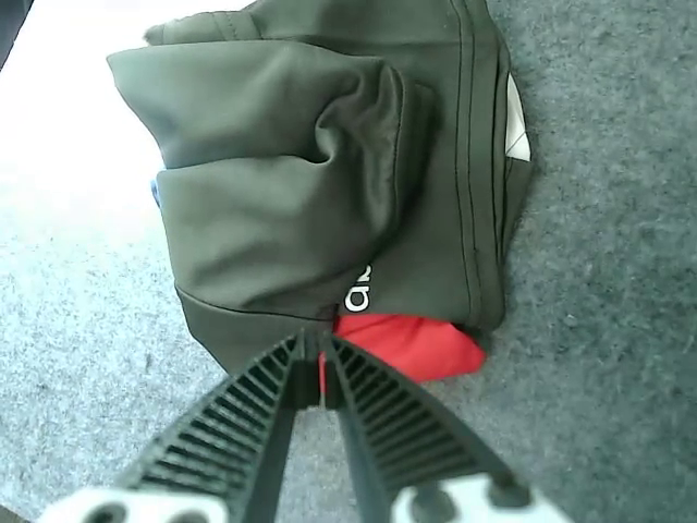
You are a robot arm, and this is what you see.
How distant is point [683, 502] from the red shirt at [410, 343]?
Options: 14.6 centimeters | 9.0 centimeters | 23.9 centimeters | 39.0 centimeters
Answer: 14.6 centimeters
How distant is point [532, 378] from the dark shirt at [327, 165]?
Options: 8.7 centimeters | 27.1 centimeters | 4.9 centimeters | 15.3 centimeters
Answer: 15.3 centimeters
How distant is point [247, 355] from point [16, 313]?
Options: 9.8 centimeters | 14.2 centimeters | 20.7 centimeters
Answer: 20.7 centimeters
How distant is point [509, 335] from point [219, 48]?
Options: 30.2 centimeters | 20.5 centimeters
Answer: 20.5 centimeters
